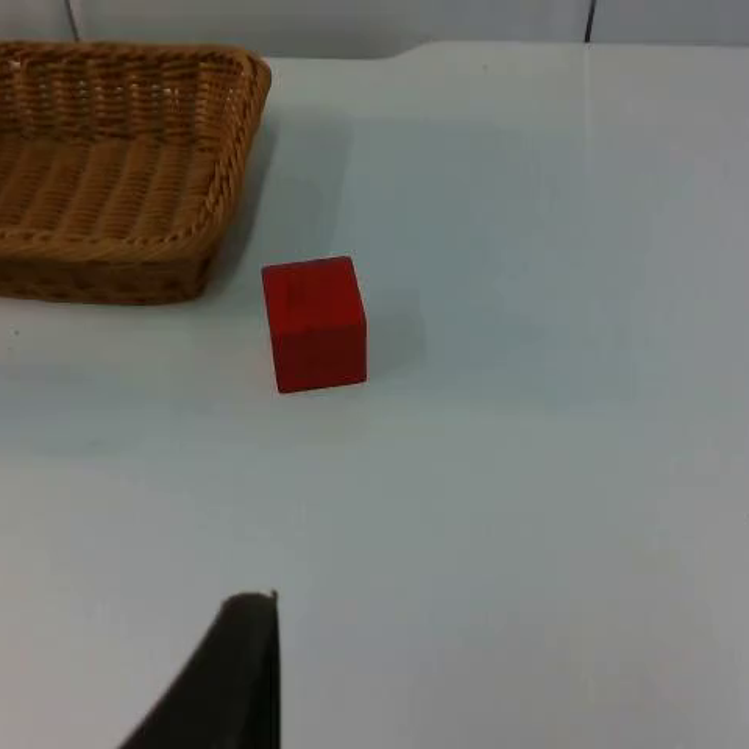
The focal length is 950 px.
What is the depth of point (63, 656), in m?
0.417
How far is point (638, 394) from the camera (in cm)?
49.3
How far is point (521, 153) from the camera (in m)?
0.627
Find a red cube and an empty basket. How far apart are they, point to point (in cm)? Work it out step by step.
Red cube: pixel (315, 323), depth ≈ 47.3 cm
Empty basket: pixel (41, 258), depth ≈ 50.1 cm
Difference across the image ≈ 14.8 cm
Depth difference = 50.1 − 47.3 = 2.8 cm
Distance = √(difference across the image² + depth difference²) = √(14.8² + 2.8²) = 15.1 cm
